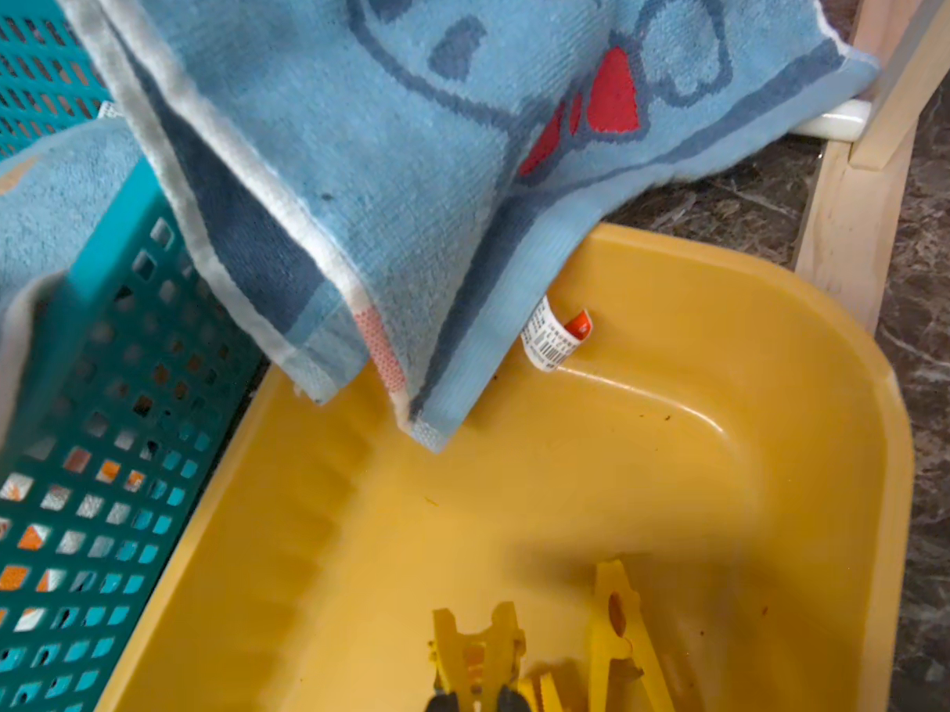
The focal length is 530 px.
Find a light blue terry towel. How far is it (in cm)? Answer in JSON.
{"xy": [395, 111], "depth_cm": 12.2}
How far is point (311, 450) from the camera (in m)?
0.170
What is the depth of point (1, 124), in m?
0.245
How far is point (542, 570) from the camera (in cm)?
17.9
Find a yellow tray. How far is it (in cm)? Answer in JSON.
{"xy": [708, 451], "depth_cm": 18.2}
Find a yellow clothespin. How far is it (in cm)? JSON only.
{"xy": [620, 636], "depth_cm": 16.0}
